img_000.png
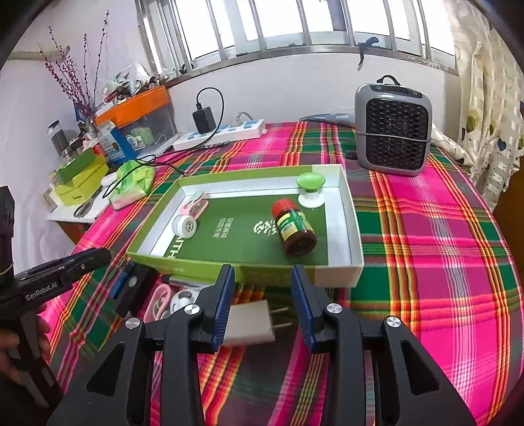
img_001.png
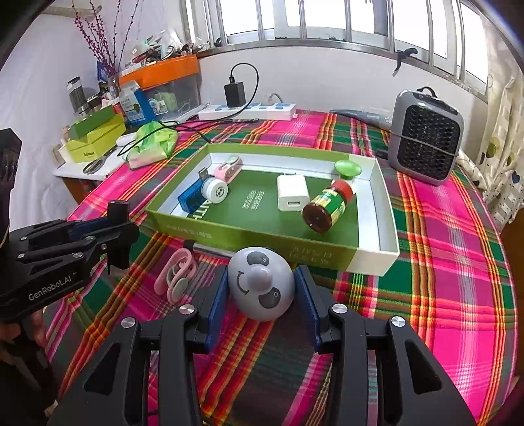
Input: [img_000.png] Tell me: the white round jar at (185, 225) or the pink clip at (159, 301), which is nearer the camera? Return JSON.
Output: {"value": "pink clip"}
